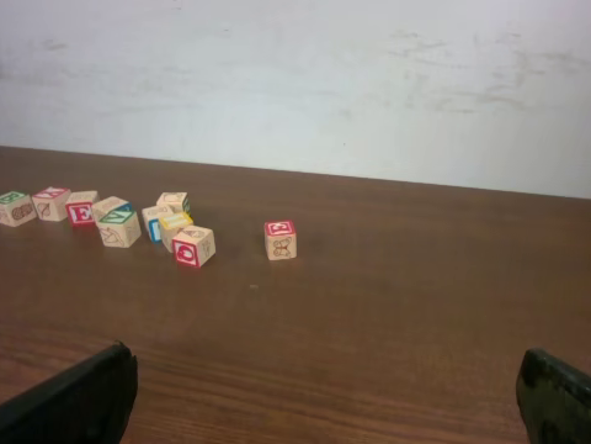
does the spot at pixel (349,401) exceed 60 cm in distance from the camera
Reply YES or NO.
NO.

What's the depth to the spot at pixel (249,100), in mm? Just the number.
606

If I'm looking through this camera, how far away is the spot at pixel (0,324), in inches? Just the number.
13.9

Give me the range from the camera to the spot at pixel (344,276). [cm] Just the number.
40.1

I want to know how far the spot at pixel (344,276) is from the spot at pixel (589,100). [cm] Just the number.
41.1

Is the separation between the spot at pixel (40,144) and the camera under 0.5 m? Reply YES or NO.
NO.

